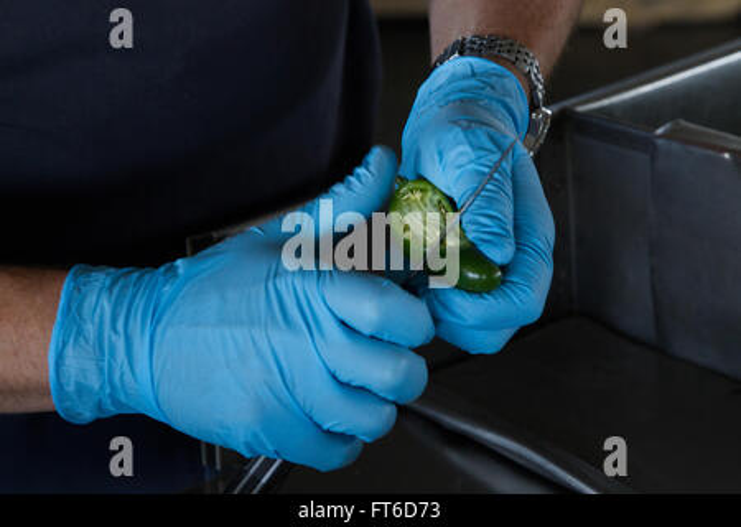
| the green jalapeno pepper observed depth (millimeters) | 567 |
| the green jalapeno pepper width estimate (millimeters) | 32 |
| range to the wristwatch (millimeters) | 686 |
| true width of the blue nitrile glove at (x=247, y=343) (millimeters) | 104 |
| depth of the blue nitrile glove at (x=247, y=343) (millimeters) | 548 |
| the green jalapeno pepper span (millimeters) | 67 |
